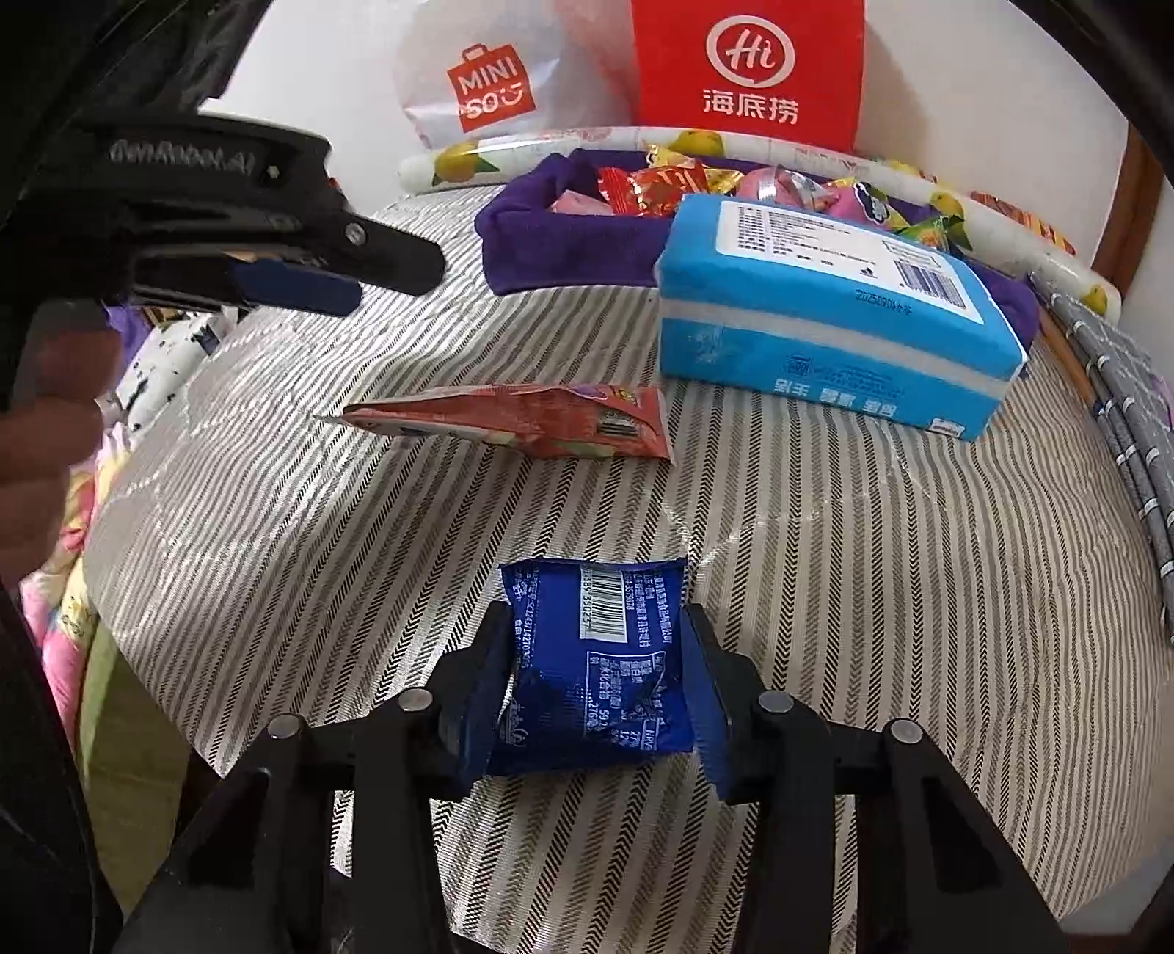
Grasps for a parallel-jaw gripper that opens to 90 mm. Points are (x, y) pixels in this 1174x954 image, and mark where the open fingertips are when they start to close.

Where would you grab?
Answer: [[503, 517], [567, 379]]

